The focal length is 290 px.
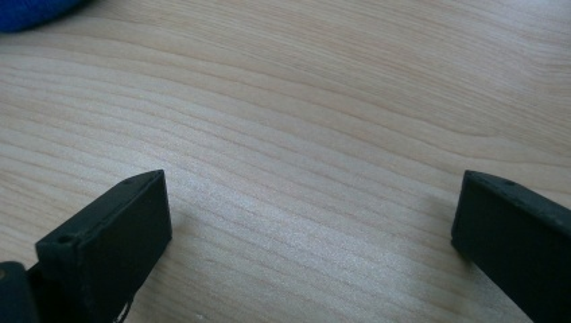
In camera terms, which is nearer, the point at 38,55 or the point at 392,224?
the point at 392,224

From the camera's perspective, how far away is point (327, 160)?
0.109 meters

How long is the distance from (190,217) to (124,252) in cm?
3.9

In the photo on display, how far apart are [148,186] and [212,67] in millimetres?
76

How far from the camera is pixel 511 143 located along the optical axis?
112 mm

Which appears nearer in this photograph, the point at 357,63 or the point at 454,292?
the point at 454,292

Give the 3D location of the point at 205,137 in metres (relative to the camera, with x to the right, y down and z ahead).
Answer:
(-0.031, -0.009, 0.113)

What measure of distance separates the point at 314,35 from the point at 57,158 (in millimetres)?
119

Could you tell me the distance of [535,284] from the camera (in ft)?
0.204

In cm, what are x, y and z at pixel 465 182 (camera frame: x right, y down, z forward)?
(4.8, 0.6, 7.8)

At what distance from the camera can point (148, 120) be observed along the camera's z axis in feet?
0.382

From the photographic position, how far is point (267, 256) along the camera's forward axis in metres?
0.093

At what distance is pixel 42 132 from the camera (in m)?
0.114

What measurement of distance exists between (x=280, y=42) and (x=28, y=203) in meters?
0.117

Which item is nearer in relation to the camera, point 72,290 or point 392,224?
point 72,290

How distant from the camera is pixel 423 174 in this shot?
0.106 m

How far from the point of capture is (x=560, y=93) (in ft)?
0.402
